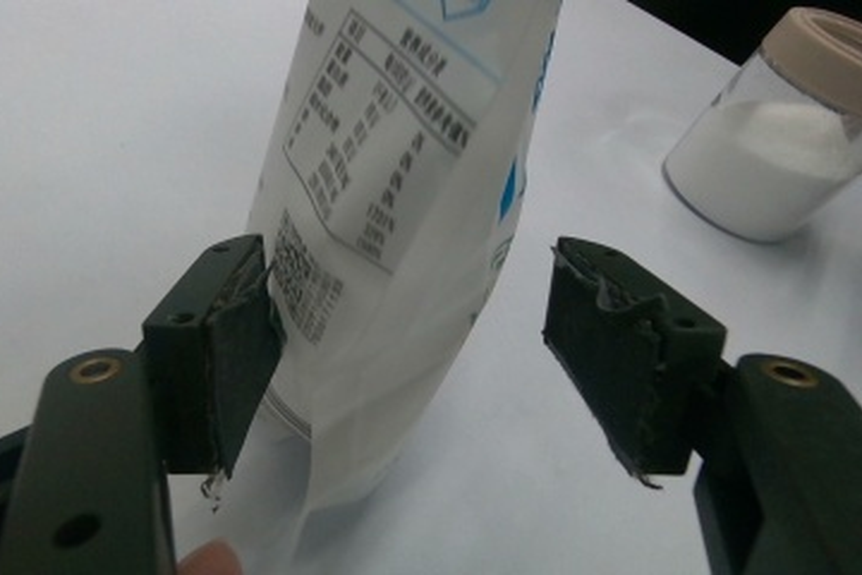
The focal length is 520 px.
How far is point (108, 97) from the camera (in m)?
0.225
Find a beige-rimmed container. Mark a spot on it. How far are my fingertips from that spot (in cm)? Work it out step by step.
Where the fingertips would meet: pixel (422, 296), depth ≈ 11.2 cm
Beige-rimmed container: pixel (784, 140), depth ≈ 24.8 cm
Forward = object depth - fingertip depth = 24.8 - 11.2 = 13.6 cm
Right of the fingertips ≈ 18.7 cm
Down from the fingertips ≈ -7.3 cm
Distance = √(forward² + right² + down²) = √(13.6² + 18.7² + (-7.3)²) = 24.2 cm
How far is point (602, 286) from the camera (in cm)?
9.0
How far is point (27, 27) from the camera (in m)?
0.241
